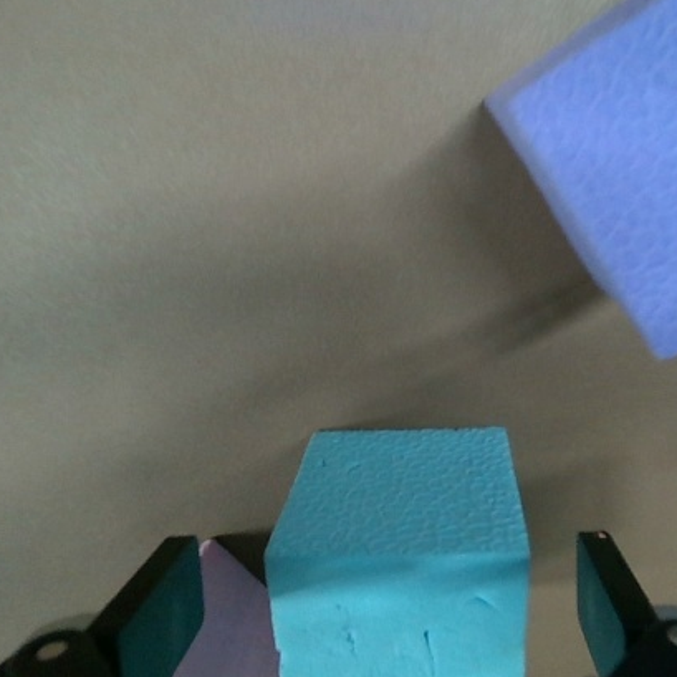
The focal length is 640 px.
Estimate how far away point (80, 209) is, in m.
0.174
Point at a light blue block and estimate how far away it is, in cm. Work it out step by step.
Location: (398, 553)
Edge pixels: (267, 566), (528, 566)
Span in pixels = 528 − 267 = 261 px
Physical span ≈ 5.6 cm
Depth = focal length × physical span ÷ span in pixels = 640 × 5.6 ÷ 261 = 13.7 cm
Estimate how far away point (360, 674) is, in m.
0.142
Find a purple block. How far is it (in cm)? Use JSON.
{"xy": [227, 666], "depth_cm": 18.0}
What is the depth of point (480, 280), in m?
0.180
